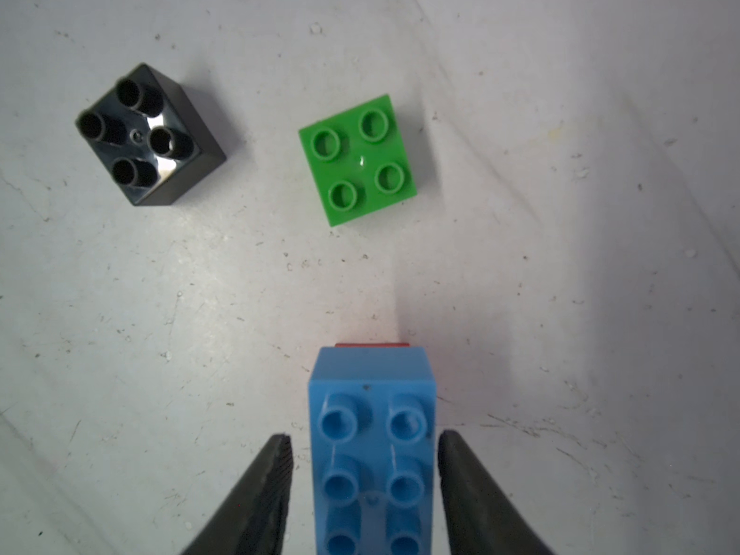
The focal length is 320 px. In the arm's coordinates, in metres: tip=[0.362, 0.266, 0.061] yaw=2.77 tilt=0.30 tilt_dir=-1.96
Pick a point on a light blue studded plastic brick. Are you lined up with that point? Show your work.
Light blue studded plastic brick: pixel (371, 380)
Where the gripper would land: (362, 451)
Gap right in the image ≈ 0.002 m
Gap up in the image ≈ 0.025 m
Image right, in the arm's axes = (cos(yaw), sin(yaw)) = (cos(2.77), sin(2.77)) = (-0.932, 0.363)
Image up, in the arm's axes = (-sin(yaw), cos(yaw)) = (-0.363, -0.932)
Move = gap right · image right + gap up · image up = 0.002 · (-0.932, 0.363) + 0.025 · (-0.363, -0.932) = (-0.011, -0.023) m
Goal = tip + move = (0.362, 0.266) + (-0.011, -0.023) = (0.351, 0.243) m
Length of the move = √((-0.011)² + (-0.023)²) = 0.025 m
Lined up (within 0.02 m)? 0.025 ≥ 0.02, so no
